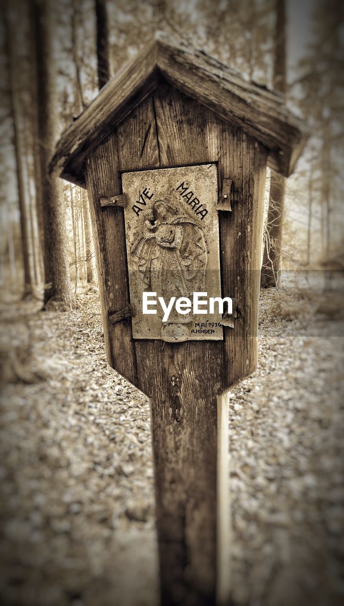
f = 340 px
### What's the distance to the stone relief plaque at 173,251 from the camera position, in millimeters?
624 millimeters.

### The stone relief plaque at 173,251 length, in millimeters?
317 millimeters.

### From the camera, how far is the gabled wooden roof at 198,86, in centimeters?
56.5 centimeters.

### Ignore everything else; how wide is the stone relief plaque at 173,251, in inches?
6.6 inches.

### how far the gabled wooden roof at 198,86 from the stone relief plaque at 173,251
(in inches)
10.8 inches.

